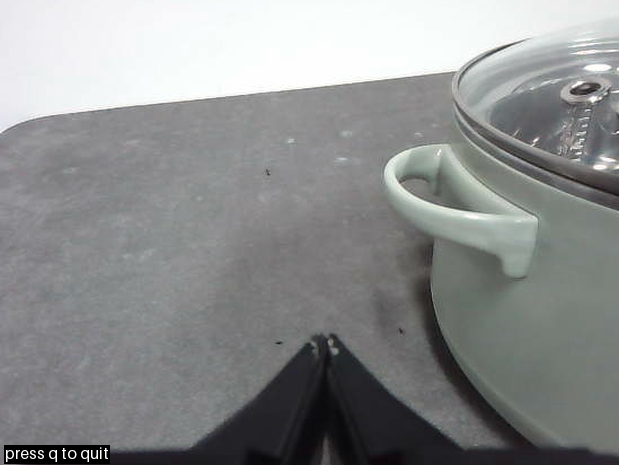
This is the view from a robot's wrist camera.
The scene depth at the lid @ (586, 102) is 25.6cm.
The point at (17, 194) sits 52.5cm from the camera.
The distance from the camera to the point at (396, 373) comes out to 27.9cm.
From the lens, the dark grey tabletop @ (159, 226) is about 44.3cm away.
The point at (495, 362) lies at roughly 21.5cm from the camera.
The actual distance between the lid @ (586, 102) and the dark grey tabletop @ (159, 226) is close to 33.2cm.
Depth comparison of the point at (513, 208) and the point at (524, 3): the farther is the point at (524, 3).
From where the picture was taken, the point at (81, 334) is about 33.2cm away.
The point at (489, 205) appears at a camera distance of 18.8cm.
